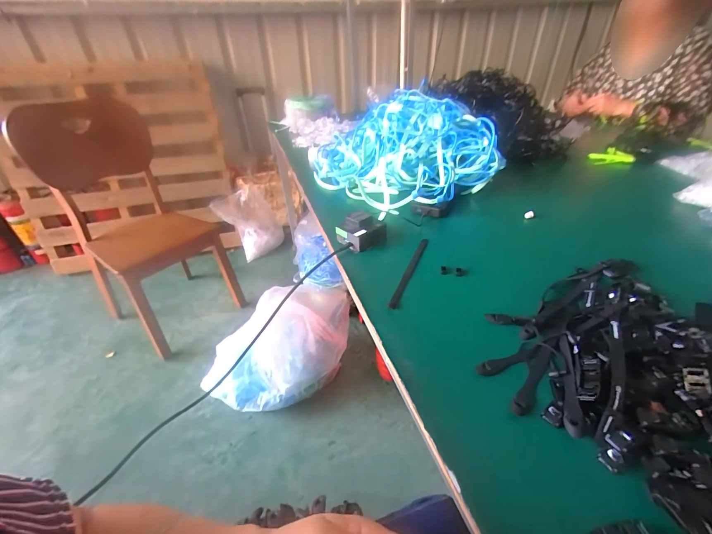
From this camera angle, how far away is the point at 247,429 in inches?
42.90

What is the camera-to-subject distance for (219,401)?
115.1 cm

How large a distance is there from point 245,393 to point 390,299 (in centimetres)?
82.2

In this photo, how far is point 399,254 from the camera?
59.9 centimetres

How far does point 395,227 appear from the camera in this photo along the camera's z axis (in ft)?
2.181

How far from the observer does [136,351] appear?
138.7 centimetres

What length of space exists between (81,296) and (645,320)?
224.0 centimetres

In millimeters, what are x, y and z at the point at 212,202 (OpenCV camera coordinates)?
(-872, -393, 1978)

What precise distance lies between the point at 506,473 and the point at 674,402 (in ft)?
0.631

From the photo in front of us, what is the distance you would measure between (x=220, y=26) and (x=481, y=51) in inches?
67.98

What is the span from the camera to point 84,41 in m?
1.615

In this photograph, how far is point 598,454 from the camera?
0.310m

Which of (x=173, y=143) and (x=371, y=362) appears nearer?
(x=371, y=362)

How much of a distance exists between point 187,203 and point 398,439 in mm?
1883

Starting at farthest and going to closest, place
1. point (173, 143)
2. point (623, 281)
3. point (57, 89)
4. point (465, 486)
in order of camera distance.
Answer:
point (173, 143)
point (57, 89)
point (623, 281)
point (465, 486)

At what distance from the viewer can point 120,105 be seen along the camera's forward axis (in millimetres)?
1729

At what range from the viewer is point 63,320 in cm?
157.9

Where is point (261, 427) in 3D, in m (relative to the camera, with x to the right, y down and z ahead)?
(-0.317, 0.541, 1.094)

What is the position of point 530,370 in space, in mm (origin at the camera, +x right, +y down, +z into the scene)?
(209, 124, 391)

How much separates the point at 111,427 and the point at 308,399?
2.380 ft

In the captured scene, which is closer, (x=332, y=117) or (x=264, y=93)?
(x=332, y=117)

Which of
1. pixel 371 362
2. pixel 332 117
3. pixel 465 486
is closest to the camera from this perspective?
pixel 465 486

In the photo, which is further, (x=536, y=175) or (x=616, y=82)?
(x=616, y=82)
